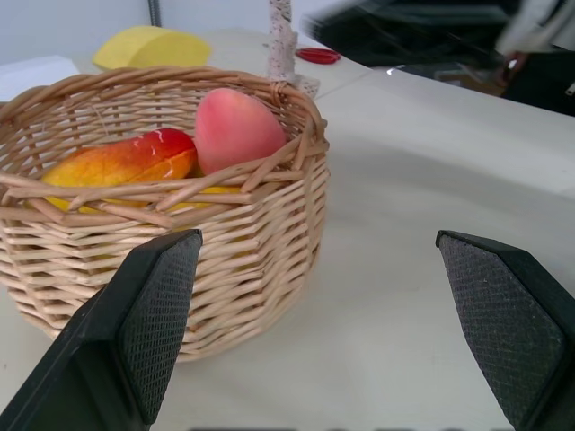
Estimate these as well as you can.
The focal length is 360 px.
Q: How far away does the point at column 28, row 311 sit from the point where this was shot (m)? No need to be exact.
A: 0.17
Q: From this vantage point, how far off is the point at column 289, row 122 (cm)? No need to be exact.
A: 23
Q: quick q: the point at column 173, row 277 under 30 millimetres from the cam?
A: No.
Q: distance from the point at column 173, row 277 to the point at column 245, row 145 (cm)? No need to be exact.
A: 15
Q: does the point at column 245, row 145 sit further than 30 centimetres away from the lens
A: No.
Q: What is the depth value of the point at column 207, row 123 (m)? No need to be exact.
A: 0.22
